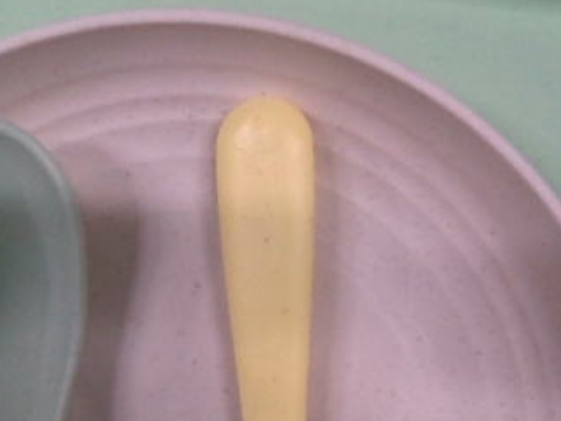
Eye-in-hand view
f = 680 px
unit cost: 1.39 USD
Prompt: what is distance of the spot seen at (495, 367) to the camera
Response: Looks like 156 millimeters.

Prompt: depth of the spot seen at (270, 279)
Response: The spot seen at (270, 279) sits about 145 millimeters away.

Prompt: What's the depth to the spot seen at (0, 293)?
Response: Maybe 153 millimeters.

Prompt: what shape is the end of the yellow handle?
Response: rounded

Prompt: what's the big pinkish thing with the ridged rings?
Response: a plate

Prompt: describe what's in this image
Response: A yellow utensil handle lies on a speckled pink plate with concentric ridges, with part of a grey-green item at the left and a pale green surface behind.

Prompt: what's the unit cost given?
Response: 1.39 USD

